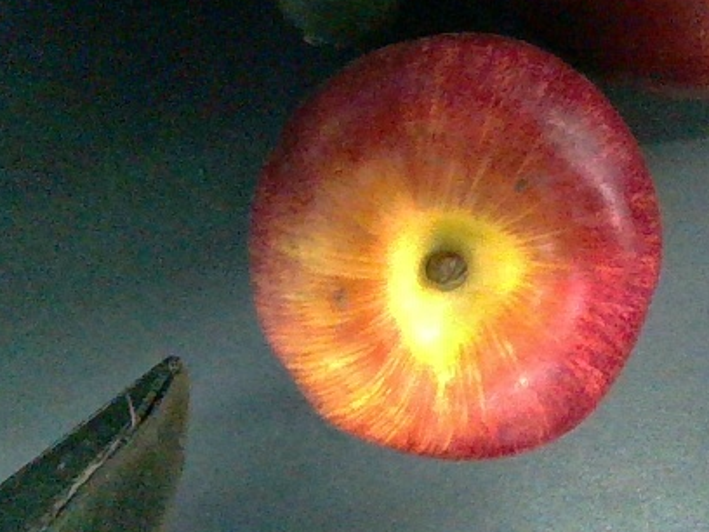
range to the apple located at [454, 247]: 0.110m
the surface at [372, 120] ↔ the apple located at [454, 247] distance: 0.024m
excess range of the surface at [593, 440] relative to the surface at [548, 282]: 0.074m
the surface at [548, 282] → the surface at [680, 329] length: 0.088m
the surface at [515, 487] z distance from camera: 0.186m
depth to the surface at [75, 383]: 0.195m
